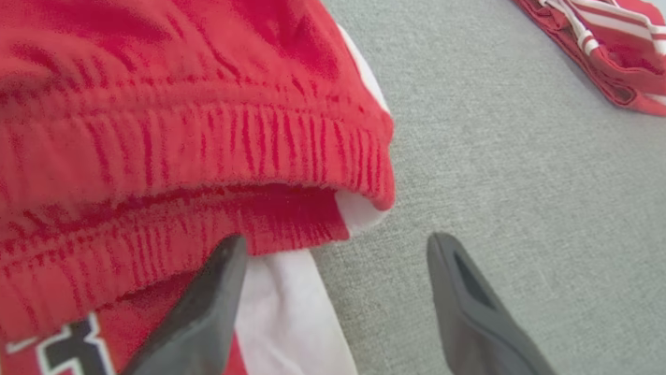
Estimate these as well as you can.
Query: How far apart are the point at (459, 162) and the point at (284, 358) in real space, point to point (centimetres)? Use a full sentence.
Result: The distance of the point at (459, 162) from the point at (284, 358) is about 12.0cm.
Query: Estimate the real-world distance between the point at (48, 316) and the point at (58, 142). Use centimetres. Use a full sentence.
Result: The direct distance between the point at (48, 316) and the point at (58, 142) works out to 3.5cm.
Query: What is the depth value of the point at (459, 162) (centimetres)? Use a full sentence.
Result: By my estimate, the point at (459, 162) is 19.3cm from the camera.
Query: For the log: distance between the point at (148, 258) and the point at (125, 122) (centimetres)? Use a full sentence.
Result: The distance from the point at (148, 258) to the point at (125, 122) is 3.0cm.
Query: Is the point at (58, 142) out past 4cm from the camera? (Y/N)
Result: Y.
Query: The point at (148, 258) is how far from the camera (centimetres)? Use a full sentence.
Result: The camera sees the point at (148, 258) at a depth of 9.7cm.
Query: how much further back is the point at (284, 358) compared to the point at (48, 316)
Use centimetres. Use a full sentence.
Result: The point at (284, 358) is farther from the camera than the point at (48, 316) by 2.2cm.
